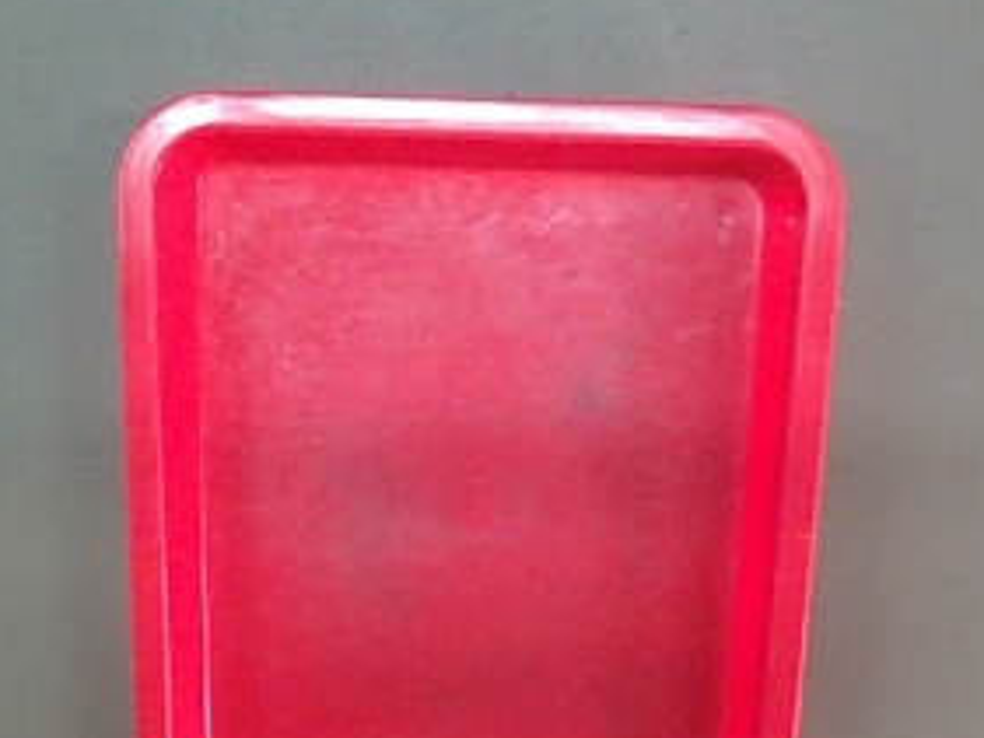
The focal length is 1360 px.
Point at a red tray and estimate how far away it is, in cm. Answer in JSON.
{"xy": [162, 498], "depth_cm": 52.6}
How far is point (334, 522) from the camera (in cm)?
55.2
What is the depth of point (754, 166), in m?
0.50
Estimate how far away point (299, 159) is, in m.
0.51
